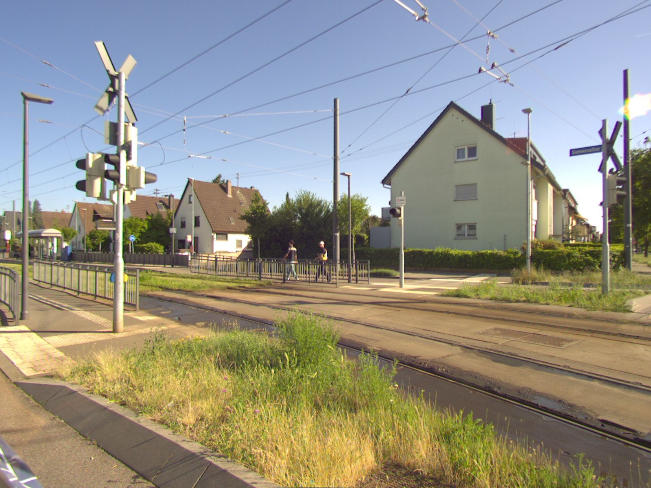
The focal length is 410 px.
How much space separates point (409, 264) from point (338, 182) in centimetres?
688

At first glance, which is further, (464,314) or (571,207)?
(571,207)

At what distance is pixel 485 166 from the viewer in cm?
2868

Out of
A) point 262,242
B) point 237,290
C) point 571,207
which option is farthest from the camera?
point 571,207

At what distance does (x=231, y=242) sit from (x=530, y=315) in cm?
4451

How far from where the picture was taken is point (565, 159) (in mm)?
11430

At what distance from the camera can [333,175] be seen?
85.3 feet

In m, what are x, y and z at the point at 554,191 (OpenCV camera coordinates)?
(21.05, -4.72, 37.71)

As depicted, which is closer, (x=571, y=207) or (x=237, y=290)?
(x=237, y=290)

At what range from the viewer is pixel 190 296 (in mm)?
12272

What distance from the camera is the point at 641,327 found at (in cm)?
744

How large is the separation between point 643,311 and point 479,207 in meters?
20.5

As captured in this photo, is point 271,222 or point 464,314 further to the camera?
point 271,222

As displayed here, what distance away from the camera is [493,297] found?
449 inches

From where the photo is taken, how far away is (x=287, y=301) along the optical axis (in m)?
11.4

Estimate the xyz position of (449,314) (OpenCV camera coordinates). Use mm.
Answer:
(2717, 1501, 8937)

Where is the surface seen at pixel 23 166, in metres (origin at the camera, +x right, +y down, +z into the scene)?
(-6.20, -1.56, 8.21)

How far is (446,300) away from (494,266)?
13088 millimetres

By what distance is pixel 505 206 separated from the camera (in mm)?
27897

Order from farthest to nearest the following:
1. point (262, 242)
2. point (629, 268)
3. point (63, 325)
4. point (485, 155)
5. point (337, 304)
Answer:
point (262, 242) → point (485, 155) → point (629, 268) → point (337, 304) → point (63, 325)

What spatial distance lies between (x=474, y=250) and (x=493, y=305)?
19.6 meters

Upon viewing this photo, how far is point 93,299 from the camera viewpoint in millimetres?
11521

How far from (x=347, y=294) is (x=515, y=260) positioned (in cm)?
1335
